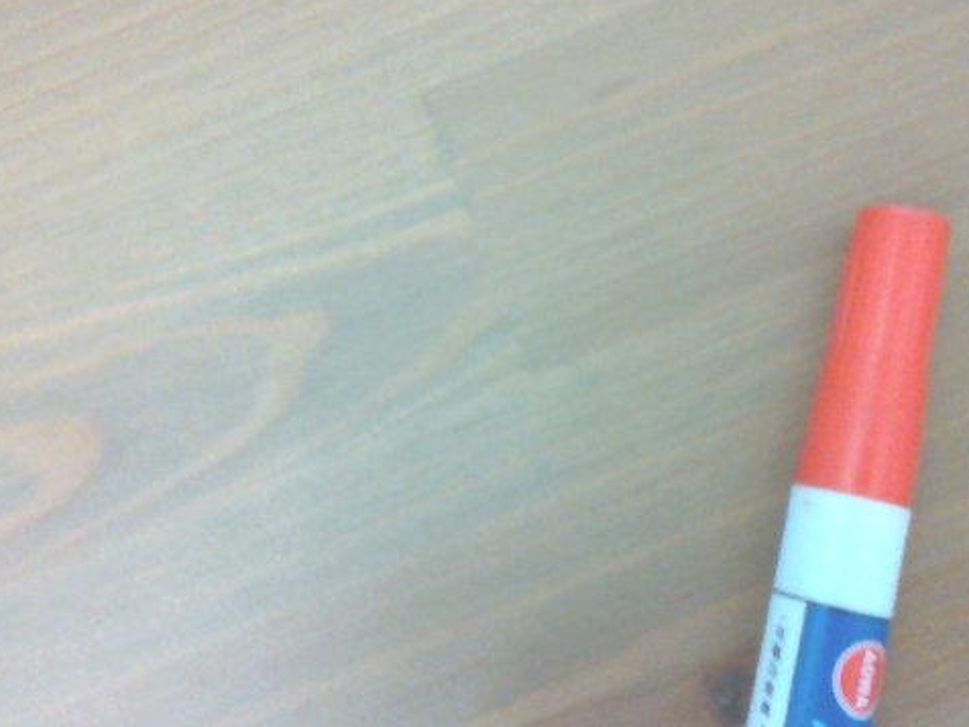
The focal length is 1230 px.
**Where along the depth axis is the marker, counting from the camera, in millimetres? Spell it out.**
one hundred sixty-one millimetres

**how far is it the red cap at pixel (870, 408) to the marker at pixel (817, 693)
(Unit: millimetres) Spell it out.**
thirty-eight millimetres

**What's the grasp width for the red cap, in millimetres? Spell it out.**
thirteen millimetres

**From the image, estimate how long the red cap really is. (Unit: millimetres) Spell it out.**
forty-one millimetres

